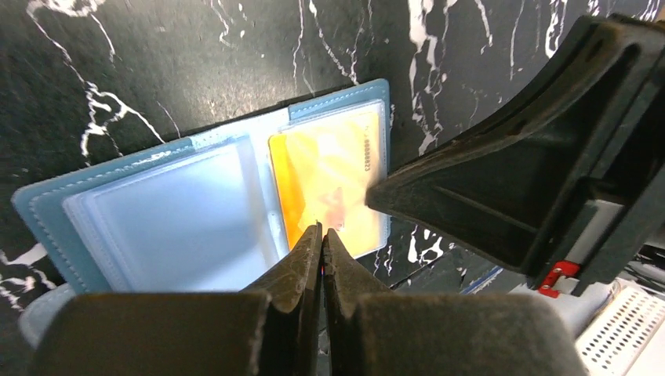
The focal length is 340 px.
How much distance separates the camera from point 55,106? 10.9 cm
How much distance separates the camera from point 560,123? 12.1 cm
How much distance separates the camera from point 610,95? 10.7 cm
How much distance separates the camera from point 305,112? 15.7 cm
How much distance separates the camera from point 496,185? 14.7 cm
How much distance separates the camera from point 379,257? 23.4 cm
